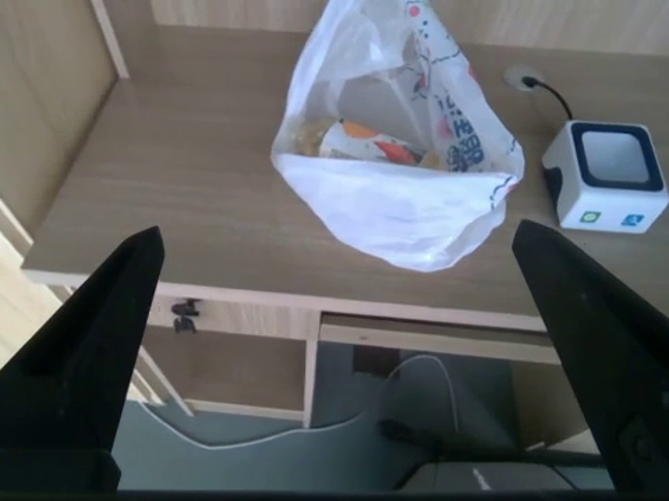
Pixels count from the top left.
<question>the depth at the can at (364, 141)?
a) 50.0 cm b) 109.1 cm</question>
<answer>a</answer>
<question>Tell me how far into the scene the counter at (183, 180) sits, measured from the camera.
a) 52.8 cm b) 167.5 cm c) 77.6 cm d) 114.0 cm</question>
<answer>a</answer>
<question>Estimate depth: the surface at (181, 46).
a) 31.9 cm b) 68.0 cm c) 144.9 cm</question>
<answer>b</answer>
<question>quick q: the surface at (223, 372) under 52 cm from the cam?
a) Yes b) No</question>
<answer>b</answer>
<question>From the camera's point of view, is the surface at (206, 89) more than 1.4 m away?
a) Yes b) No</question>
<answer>b</answer>
